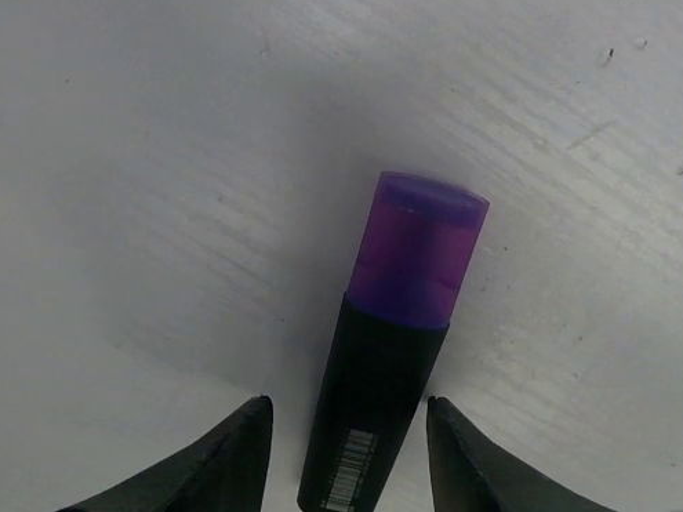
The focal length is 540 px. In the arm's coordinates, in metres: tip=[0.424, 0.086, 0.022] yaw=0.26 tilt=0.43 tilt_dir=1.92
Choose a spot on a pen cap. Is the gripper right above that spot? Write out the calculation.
Pen cap: pixel (425, 222)
Where the gripper would land: (351, 406)
Error right in the picture: about 0.017 m
Error up in the picture: about 0.053 m
Picture right, in the arm's axes = (cos(yaw), sin(yaw)) = (cos(0.26), sin(0.26)) = (0.966, 0.257)
Picture up, in the arm's axes = (-sin(yaw), cos(yaw)) = (-0.257, 0.966)
Move = error right * picture right + error up * picture up = 0.017 * (0.966, 0.257) + 0.053 * (-0.257, 0.966) = (0.003, 0.056) m
New position = tip + move = (0.424, 0.086) + (0.003, 0.056) = (0.427, 0.142) m
Distance to move = sqrt(0.003^2 + 0.056^2) = 0.056 m
Lined up (within 0.02 m)? 0.056 >= 0.02, so no
